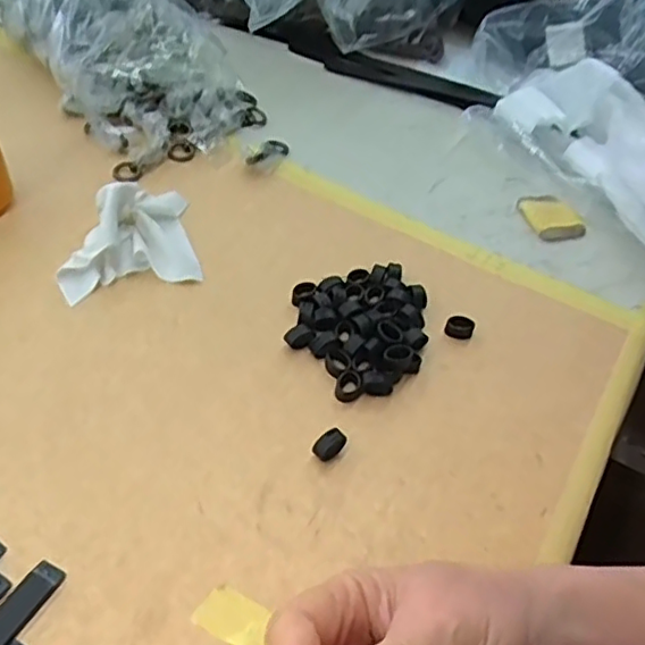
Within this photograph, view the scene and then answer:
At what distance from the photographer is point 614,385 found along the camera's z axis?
1.501 feet

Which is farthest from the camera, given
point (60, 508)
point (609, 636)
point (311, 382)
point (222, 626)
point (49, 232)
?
point (49, 232)

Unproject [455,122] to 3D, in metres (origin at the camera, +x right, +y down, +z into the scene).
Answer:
(0.136, -0.204, 0.696)

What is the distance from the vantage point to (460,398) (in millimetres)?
454

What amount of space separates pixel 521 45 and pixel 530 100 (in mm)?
132

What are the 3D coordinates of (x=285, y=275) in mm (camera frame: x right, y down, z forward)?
(-29, -36, 528)

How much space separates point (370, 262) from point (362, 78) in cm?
34.6

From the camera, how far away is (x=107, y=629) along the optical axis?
0.332 m

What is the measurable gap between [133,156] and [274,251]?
0.527ft

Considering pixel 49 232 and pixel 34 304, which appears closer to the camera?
pixel 34 304

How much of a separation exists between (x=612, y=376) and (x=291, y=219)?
27.8 centimetres

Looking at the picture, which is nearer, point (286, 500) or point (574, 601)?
point (574, 601)

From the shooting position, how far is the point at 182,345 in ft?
1.527

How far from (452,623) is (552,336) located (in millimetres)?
291

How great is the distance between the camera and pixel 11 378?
1.421ft

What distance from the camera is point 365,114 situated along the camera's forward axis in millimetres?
739

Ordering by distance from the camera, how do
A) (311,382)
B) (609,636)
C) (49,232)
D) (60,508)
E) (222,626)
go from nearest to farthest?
(609,636), (222,626), (60,508), (311,382), (49,232)

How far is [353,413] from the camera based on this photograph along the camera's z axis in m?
0.434

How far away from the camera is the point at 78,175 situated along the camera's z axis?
591 millimetres

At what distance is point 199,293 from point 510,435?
23.9 cm

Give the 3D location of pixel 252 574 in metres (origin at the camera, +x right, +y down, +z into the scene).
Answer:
(-0.037, 0.132, 0.358)

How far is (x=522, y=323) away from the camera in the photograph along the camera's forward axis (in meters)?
0.501

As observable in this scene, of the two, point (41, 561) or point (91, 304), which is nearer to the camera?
point (41, 561)
